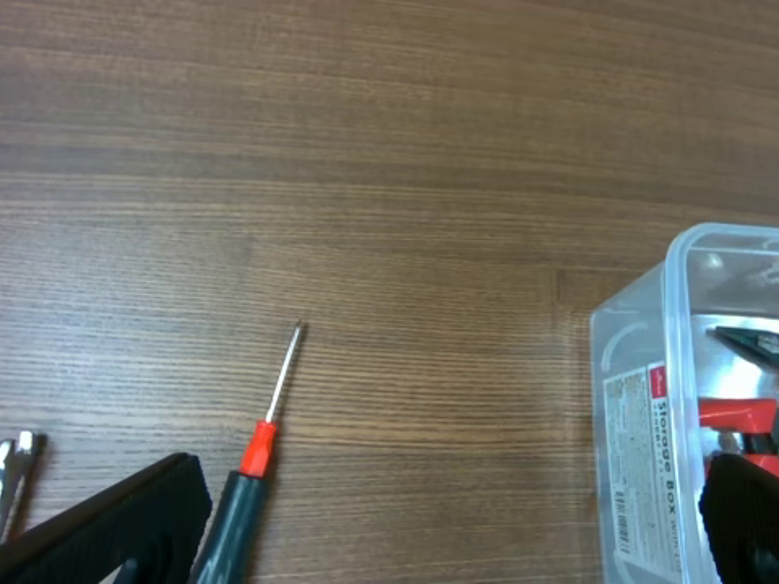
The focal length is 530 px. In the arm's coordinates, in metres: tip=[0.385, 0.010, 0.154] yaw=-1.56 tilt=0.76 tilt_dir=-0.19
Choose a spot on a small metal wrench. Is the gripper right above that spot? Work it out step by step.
Small metal wrench: at (15, 453)
Spot straight below the gripper: (389, 458)
Offset right in the picture ≈ -0.158 m
Offset up in the picture ≈ 0.000 m
Picture right, in the arm's axes = (cos(yaw), sin(yaw)) = (cos(-1.56), sin(-1.56)) = (0.011, -1.000)
Picture up, in the arm's axes = (-sin(yaw), cos(yaw)) = (1.000, 0.011)
Move = offset right × picture right + offset up × picture up = -0.158 × (0.011, -1.000) + 0.000 × (1.000, 0.011) = (-0.002, 0.158) m
New position = tip + move = (0.385, 0.010) + (-0.002, 0.158) = (0.383, 0.168) m
Distance to move = √((-0.002)² + 0.158²) = 0.158 m
Lined up (within 0.02 m)? 0.158 ≥ 0.02, so no
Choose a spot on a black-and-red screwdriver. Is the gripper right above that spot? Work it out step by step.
Black-and-red screwdriver: at (221, 560)
Spot straight below the gripper: (389, 458)
Offset right in the picture ≈ -0.068 m
Offset up in the picture ≈ -0.041 m
Picture right, in the arm's axes = (cos(yaw), sin(yaw)) = (cos(-1.56), sin(-1.56)) = (0.011, -1.000)
Picture up, in the arm's axes = (-sin(yaw), cos(yaw)) = (1.000, 0.011)
Move = offset right × picture right + offset up × picture up = -0.068 × (0.011, -1.000) + (-0.041) × (1.000, 0.011) = (-0.042, 0.068) m
New position = tip + move = (0.385, 0.010) + (-0.042, 0.068) = (0.343, 0.078) m
Distance to move = √((-0.042)² + 0.068²) = 0.080 m
Lined up (within 0.02 m)? 0.080 ≥ 0.02, so no
